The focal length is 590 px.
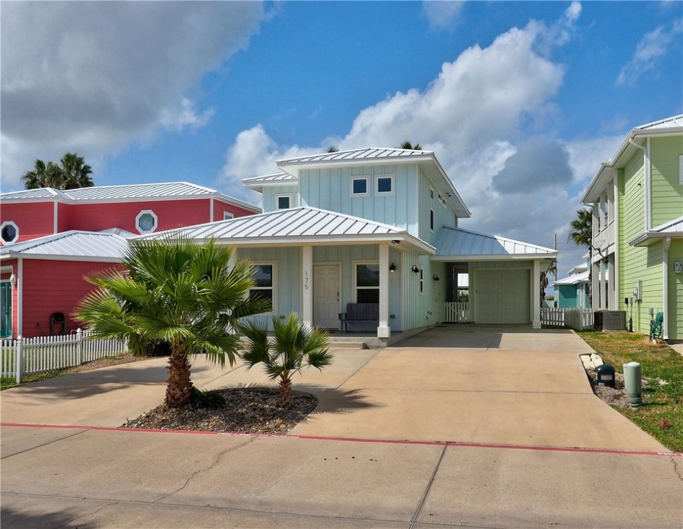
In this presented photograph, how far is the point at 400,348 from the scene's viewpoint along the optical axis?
49.3 ft

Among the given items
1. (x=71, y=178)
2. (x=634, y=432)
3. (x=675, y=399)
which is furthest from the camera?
(x=71, y=178)

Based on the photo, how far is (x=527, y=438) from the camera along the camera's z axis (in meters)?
7.37

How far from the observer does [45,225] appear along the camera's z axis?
28.0 m

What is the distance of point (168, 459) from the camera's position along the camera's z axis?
6949 mm

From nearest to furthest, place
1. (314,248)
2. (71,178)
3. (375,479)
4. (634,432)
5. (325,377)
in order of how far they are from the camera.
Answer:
1. (375,479)
2. (634,432)
3. (325,377)
4. (314,248)
5. (71,178)

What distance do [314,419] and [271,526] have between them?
3.63m

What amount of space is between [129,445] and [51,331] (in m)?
14.8

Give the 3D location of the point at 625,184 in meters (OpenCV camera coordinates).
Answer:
(10.43, -2.94, 21.53)

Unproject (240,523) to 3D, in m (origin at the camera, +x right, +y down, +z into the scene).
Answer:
(-0.87, 2.22, 5.04)

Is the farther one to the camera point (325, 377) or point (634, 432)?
point (325, 377)

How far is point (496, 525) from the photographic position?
4879 mm

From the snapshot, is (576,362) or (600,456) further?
(576,362)

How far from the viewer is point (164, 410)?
29.6ft

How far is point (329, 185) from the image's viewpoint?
20359mm

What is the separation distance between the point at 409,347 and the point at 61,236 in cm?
1517

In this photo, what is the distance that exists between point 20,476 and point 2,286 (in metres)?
17.0

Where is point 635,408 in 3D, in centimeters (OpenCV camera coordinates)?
(442, 216, 883)

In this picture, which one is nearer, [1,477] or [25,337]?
[1,477]

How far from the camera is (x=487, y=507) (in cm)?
524

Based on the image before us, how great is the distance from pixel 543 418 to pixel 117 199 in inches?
987

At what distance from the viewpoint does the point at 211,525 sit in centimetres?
502

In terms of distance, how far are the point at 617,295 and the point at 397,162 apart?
10.4 m
